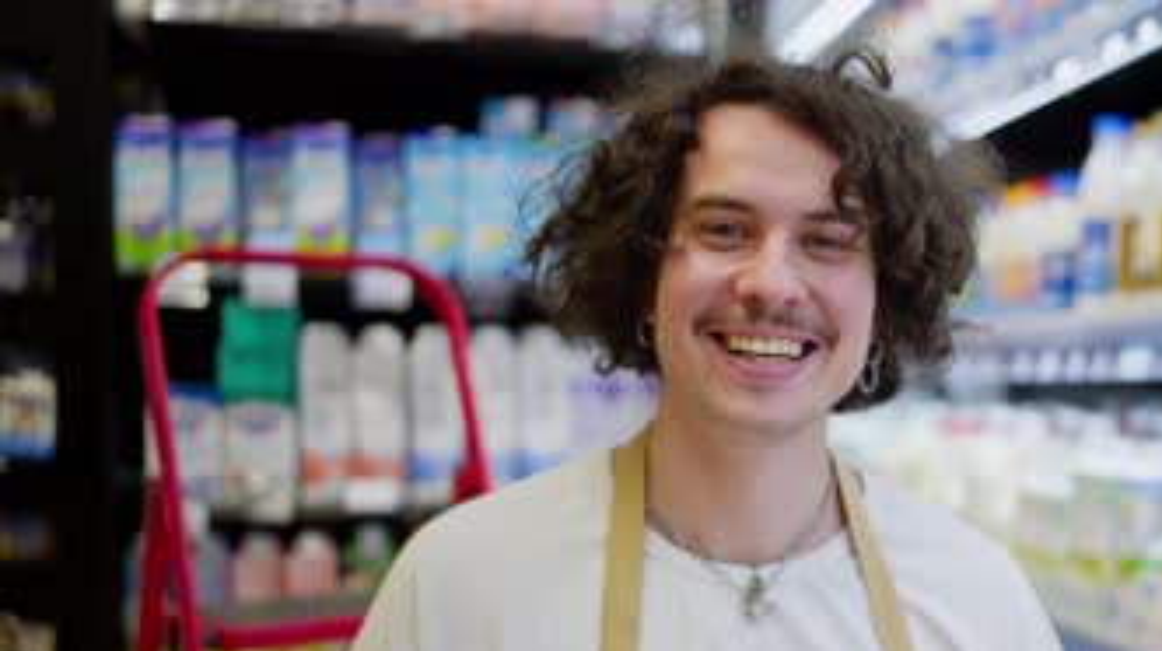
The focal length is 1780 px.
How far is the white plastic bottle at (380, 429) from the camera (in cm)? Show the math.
Edge pixels: (385, 323), (374, 513)
Real size: about 38.8 cm
Size in the image = sqrt((385 - 374)^2 + (513 - 323)^2) = 190 px
Distance = focal length * real size / size in the image = 1780 * 38.8 / 190 = 363.5 cm
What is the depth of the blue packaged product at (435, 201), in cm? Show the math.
Edge pixels: (436, 127), (435, 272)
Real size: about 29.5 cm
Size in the image = sqrt((436 - 435)^2 + (272 - 127)^2) = 145 px
Distance = focal length * real size / size in the image = 1780 * 29.5 / 145 = 362.1 cm
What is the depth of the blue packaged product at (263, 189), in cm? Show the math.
Edge pixels: (267, 130), (267, 249)
Real size: about 23.7 cm
Size in the image = 249 - 130 = 119 px
Distance = focal length * real size / size in the image = 1780 * 23.7 / 119 = 354.5 cm
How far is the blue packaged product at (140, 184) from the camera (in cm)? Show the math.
Edge pixels: (144, 114), (144, 272)
Real size: about 30.2 cm
Size in the image = 272 - 114 = 158 px
Distance = focal length * real size / size in the image = 1780 * 30.2 / 158 = 340.2 cm
